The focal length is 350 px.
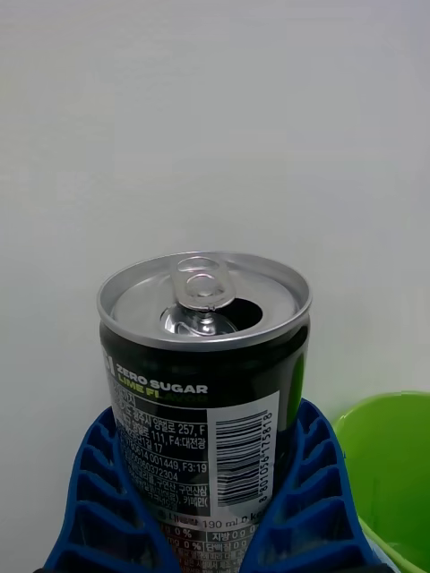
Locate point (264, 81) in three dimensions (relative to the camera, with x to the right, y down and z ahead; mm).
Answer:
(29, -119, 200)

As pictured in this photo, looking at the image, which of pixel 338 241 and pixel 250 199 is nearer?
pixel 250 199

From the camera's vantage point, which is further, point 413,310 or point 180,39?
point 413,310

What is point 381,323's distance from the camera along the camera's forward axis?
32.4cm

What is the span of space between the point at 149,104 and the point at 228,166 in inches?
2.13

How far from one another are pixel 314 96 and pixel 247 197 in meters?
0.076

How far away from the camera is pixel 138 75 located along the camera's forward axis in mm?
178

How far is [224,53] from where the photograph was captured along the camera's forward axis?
19.0cm

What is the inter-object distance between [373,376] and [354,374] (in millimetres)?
27

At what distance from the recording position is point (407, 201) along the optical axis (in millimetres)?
295

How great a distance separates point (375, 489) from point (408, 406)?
0.303 feet

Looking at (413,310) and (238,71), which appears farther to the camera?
(413,310)

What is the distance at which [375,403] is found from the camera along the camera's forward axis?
32.2 centimetres

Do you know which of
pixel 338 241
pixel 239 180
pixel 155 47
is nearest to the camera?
pixel 155 47

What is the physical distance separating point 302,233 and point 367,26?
5.34 inches

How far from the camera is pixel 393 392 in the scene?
32.6 cm

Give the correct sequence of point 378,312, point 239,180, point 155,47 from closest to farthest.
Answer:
point 155,47 < point 239,180 < point 378,312

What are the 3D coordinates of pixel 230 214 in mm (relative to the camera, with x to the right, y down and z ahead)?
(10, -45, 212)

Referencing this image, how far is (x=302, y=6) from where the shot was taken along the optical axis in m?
0.198

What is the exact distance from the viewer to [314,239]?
249mm

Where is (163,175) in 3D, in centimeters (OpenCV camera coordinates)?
(-2.8, -6.2, 19.4)

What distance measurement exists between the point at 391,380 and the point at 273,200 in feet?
0.792

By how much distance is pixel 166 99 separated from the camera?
0.185 m
